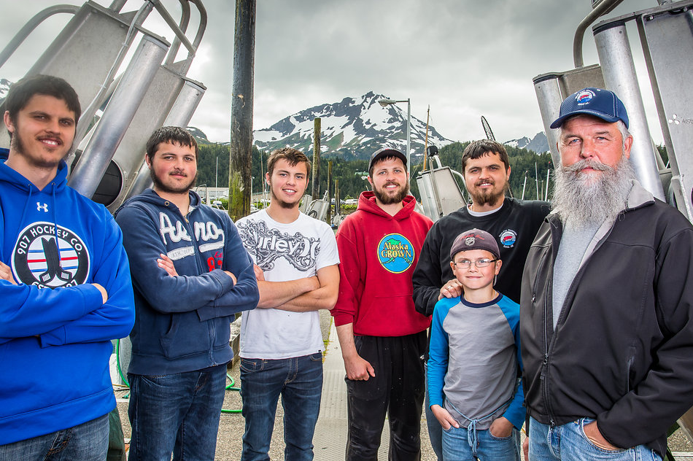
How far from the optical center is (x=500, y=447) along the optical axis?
80.5 inches

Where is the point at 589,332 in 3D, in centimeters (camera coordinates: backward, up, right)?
(-148, -37, 89)

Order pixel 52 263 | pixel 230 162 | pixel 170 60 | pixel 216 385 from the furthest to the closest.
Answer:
pixel 230 162, pixel 170 60, pixel 216 385, pixel 52 263

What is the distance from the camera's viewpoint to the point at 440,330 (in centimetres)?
227

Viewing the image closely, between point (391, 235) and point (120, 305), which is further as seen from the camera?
point (391, 235)

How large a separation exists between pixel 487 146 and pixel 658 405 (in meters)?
1.77

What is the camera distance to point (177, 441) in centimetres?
225

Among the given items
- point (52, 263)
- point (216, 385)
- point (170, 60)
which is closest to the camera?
point (52, 263)

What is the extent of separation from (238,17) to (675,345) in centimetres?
576

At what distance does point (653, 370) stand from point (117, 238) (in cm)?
224

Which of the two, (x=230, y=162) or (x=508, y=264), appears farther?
(x=230, y=162)

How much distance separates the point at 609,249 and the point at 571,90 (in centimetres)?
147

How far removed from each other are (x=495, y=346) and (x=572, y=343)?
2.03 ft

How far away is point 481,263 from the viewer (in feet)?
7.11

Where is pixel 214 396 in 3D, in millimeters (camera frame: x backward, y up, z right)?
(-2281, -923, -735)

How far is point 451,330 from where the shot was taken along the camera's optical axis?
218 centimetres

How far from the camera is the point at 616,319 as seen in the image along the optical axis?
4.73ft

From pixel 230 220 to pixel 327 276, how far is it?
72 cm

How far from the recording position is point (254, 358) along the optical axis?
2474mm

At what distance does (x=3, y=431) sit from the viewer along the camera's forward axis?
1.48 m

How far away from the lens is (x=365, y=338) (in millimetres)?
2845

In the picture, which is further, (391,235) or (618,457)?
(391,235)

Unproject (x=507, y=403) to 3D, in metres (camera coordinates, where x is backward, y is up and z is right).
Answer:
(-2.09, -0.88, 0.82)
